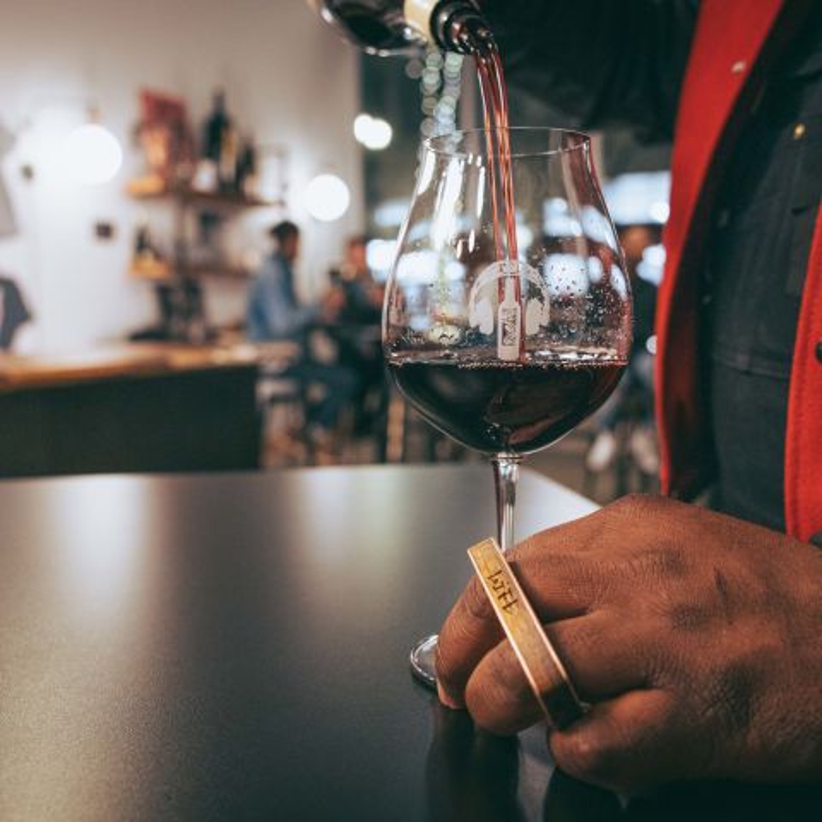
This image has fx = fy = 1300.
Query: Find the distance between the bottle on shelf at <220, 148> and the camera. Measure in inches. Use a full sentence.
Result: The bottle on shelf at <220, 148> is at a depth of 154.9 in.
